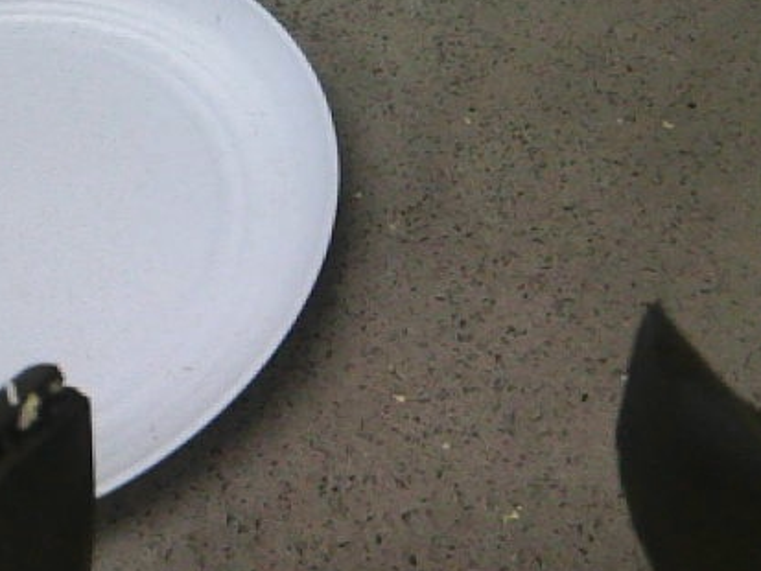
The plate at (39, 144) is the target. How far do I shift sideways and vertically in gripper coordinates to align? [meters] It's 0.106 metres left and 0.030 metres down.
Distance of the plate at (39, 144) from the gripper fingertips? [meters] Close to 0.228 metres.
